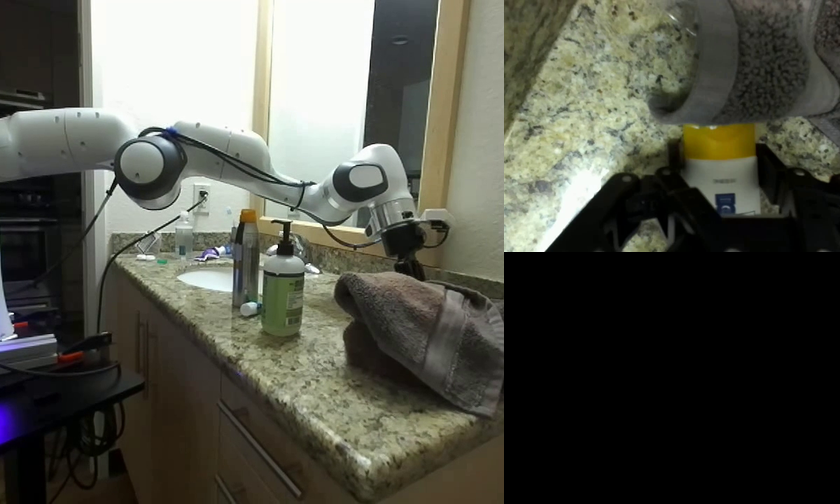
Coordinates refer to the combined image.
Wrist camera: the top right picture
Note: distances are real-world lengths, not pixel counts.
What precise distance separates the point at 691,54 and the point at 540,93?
0.099m

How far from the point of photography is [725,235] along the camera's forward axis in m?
0.075

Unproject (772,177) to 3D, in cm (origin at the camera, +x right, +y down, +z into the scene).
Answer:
(5.4, 2.7, 13.7)

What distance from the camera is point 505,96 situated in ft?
0.453

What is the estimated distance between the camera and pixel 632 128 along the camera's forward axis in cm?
16.4

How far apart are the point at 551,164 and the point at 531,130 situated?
2.3 centimetres

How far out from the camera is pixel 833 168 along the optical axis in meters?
0.187

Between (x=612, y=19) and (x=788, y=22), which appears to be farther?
(x=612, y=19)

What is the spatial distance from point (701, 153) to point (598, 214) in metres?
0.067

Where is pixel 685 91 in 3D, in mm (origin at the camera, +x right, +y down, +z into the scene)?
(9, -23, 171)

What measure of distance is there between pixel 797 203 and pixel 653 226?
9.6 centimetres

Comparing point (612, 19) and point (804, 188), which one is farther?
point (612, 19)

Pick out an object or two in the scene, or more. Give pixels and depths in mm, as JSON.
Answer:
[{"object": "granite counter", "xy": [594, 123], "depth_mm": 160}, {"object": "white squeeze tube", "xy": [721, 182], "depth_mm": 139}]

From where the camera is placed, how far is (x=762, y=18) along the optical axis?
0.120 meters

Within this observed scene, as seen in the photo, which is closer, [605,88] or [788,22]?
[788,22]

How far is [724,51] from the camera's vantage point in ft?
0.390

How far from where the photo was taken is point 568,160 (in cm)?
15.6

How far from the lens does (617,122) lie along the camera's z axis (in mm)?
163
